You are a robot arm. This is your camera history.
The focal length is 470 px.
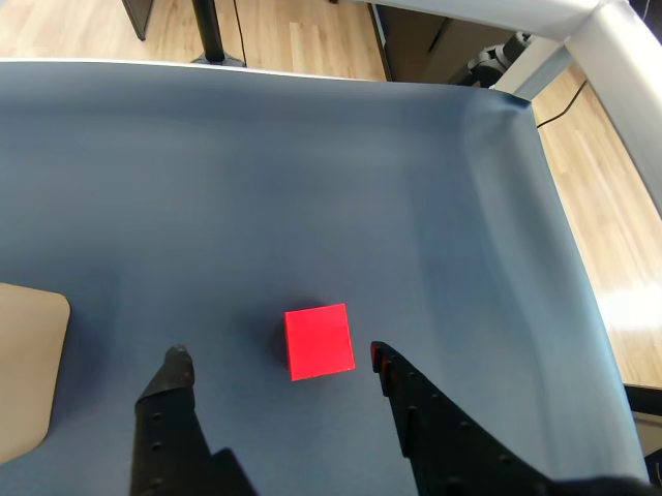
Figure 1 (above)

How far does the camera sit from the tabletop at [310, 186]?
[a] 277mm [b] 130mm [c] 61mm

a

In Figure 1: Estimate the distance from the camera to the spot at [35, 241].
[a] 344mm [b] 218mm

b

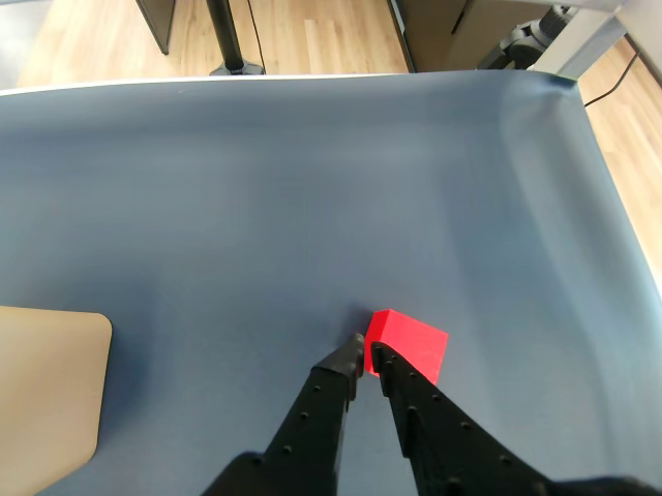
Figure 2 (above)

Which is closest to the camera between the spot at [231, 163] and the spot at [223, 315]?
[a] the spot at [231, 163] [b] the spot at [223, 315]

b

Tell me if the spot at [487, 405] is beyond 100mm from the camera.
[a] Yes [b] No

a

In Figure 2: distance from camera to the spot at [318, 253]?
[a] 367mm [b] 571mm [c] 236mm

c

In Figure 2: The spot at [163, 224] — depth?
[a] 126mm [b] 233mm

b

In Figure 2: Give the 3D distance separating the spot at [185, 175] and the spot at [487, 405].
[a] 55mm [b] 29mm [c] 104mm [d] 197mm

d

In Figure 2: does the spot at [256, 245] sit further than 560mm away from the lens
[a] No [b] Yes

a

